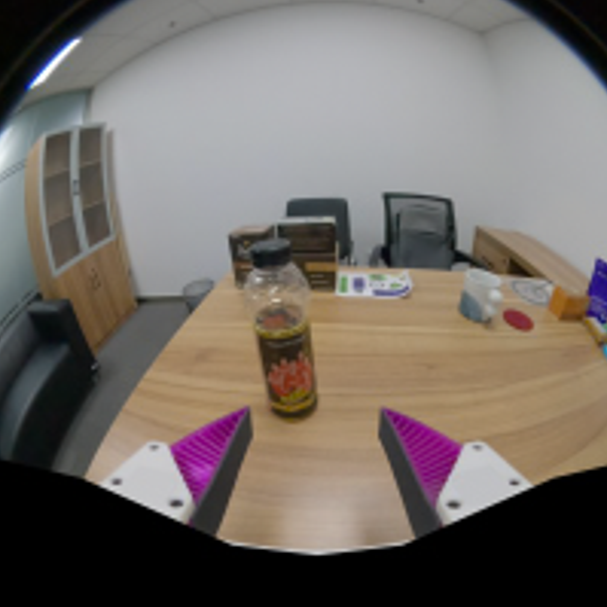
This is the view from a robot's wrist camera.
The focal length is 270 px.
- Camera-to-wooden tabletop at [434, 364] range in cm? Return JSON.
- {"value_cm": 39.9}
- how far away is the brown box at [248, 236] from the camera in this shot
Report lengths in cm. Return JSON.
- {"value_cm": 61.9}
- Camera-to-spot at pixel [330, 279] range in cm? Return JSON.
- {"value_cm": 63.0}
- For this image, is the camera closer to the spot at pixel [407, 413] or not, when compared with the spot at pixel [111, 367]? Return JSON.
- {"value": true}
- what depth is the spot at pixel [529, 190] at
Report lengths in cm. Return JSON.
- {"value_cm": 114.6}
